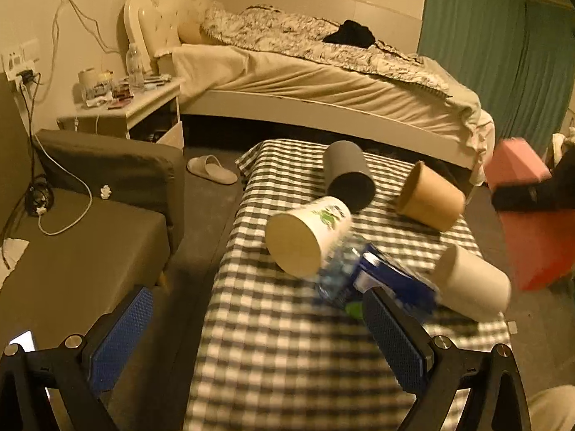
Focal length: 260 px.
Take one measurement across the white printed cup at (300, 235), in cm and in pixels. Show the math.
Real span ~ 9.6 cm
Edge pixels: (277, 264), (333, 197)
Apparent span = sqrt((333 - 277)**2 + (264 - 197)**2) = 87 px
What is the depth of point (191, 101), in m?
1.181
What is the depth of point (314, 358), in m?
0.200
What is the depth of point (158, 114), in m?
1.128
